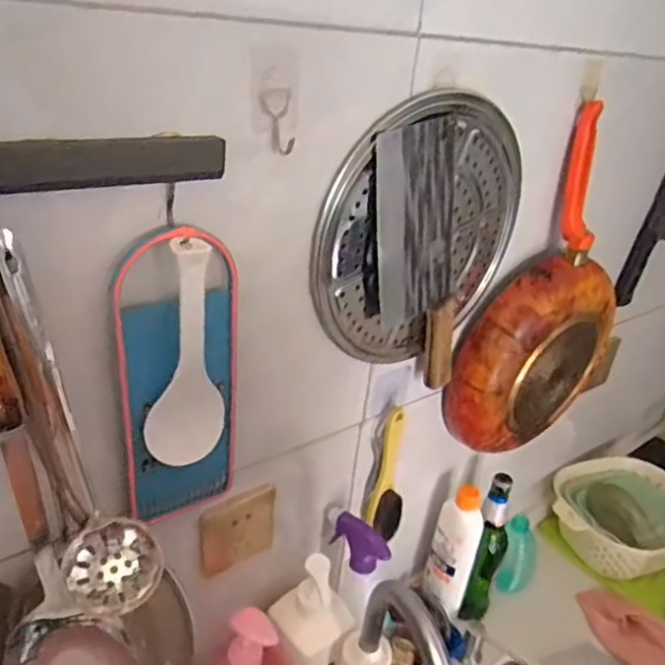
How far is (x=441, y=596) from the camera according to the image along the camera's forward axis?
90.6 cm

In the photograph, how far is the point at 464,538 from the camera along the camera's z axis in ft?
2.83

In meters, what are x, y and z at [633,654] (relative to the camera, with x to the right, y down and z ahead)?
(0.452, 0.485, 0.923)

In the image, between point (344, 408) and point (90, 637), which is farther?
point (344, 408)

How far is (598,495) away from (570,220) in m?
0.68

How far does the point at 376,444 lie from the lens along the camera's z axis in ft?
2.44

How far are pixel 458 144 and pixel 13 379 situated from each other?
1.441ft

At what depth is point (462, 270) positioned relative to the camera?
696 mm

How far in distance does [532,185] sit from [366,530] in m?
0.46

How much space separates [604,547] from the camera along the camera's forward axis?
3.381 feet

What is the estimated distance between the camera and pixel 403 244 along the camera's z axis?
1.966ft

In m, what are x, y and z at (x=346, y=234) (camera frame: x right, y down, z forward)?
(0.013, -0.089, 0.569)

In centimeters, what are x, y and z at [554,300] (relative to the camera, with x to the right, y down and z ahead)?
(26.5, -3.8, 74.1)

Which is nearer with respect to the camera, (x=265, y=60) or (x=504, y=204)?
(x=265, y=60)

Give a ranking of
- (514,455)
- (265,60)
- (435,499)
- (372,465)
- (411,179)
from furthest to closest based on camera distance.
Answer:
(514,455), (435,499), (372,465), (411,179), (265,60)

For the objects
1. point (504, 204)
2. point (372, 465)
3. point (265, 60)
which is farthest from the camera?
point (372, 465)

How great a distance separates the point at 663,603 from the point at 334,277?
0.93 meters

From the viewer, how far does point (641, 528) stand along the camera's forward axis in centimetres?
115.8

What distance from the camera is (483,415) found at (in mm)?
771

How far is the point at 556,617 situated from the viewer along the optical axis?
43.52 inches

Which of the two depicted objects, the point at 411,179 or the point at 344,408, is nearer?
the point at 411,179

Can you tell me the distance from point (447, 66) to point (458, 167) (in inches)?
3.83

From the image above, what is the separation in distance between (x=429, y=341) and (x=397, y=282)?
0.11 m
